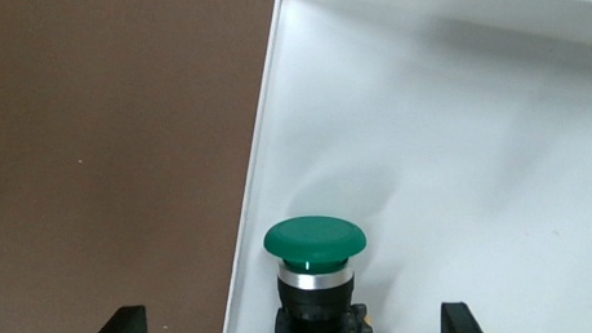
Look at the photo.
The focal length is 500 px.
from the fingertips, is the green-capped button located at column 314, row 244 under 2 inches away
yep

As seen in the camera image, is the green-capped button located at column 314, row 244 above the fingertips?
yep

